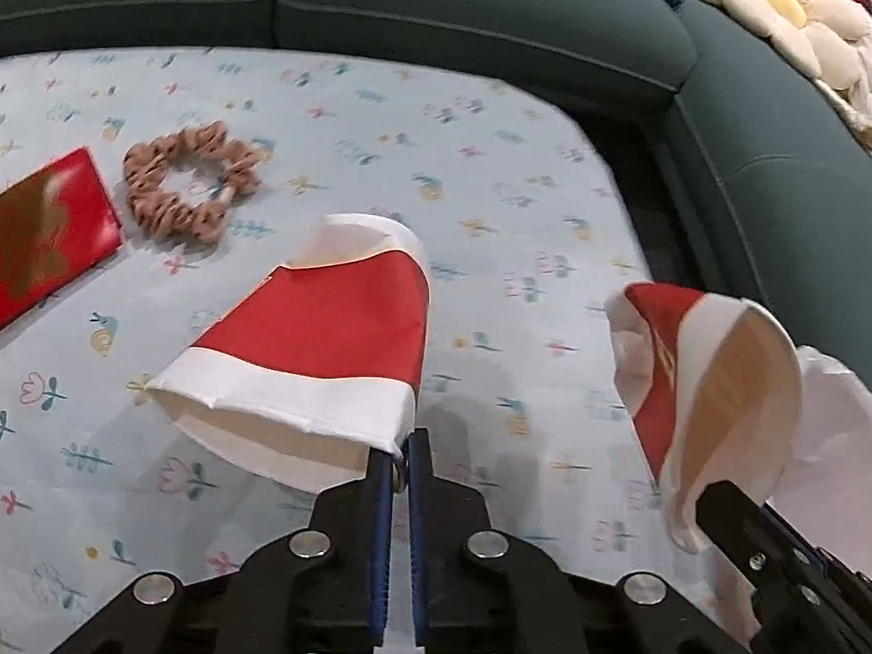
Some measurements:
[request] So which is further, the red packet or the red-and-white paper cup near <304, 378>?
[reply] red packet
[request] Looking at the red-and-white paper cup near <304, 378>, how wide is it in centimetres?
[reply] 8.4
